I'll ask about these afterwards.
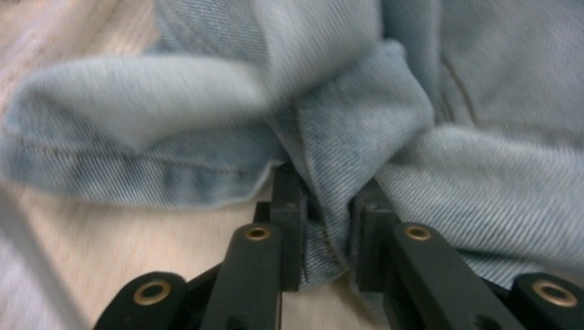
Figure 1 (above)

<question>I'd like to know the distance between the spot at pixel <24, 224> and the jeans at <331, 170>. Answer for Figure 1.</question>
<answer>11.1 centimeters.</answer>
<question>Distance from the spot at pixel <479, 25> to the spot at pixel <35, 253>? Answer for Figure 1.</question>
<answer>18.3 centimeters.</answer>
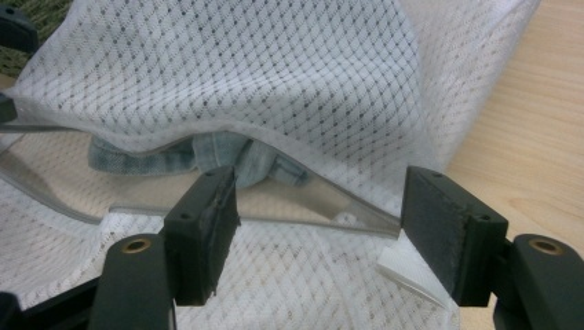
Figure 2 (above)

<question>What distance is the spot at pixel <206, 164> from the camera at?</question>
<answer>20.3 centimeters.</answer>
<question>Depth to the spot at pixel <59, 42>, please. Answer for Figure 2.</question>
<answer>14.7 centimeters.</answer>
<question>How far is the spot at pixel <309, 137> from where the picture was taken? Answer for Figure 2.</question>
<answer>16.1 centimeters.</answer>
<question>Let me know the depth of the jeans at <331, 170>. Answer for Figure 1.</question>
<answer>8.6 centimeters.</answer>
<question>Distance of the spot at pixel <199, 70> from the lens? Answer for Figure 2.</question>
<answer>15.7 centimeters.</answer>
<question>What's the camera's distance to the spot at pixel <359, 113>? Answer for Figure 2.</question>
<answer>15.2 centimeters.</answer>
